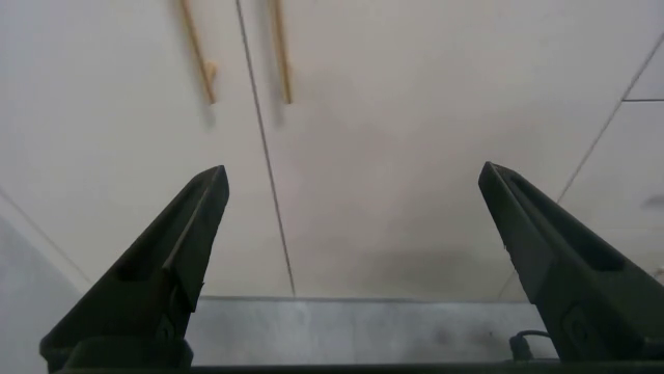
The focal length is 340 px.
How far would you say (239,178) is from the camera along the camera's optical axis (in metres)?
0.449

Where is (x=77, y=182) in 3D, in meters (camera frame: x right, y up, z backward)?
(-0.340, 0.011, -0.450)

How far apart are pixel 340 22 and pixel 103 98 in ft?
0.873

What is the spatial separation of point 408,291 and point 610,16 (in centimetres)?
52.5

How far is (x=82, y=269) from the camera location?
0.603 m

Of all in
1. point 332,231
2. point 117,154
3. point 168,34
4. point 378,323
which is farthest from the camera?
point 378,323

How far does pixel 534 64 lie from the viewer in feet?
1.099

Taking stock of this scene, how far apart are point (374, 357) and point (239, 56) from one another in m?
0.652

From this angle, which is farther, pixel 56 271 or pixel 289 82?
pixel 56 271

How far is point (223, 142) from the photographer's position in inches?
16.02

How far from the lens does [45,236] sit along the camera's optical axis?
533 mm

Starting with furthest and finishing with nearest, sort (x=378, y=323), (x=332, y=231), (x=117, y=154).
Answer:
(x=378, y=323) → (x=332, y=231) → (x=117, y=154)

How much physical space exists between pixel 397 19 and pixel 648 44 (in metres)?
0.244

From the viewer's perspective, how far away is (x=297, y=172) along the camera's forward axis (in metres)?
0.443

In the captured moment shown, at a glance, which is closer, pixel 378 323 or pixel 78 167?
pixel 78 167

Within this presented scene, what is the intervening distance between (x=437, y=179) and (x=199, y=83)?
31.0cm

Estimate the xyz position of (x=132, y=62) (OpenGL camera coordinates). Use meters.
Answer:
(-0.198, 0.128, -0.335)

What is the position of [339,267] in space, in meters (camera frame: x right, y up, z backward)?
(0.017, -0.137, -0.607)

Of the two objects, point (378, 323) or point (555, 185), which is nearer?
point (555, 185)

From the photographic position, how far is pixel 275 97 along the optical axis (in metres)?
0.363

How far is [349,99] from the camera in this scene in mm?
365

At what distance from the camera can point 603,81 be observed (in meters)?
0.347

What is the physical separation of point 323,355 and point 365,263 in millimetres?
272
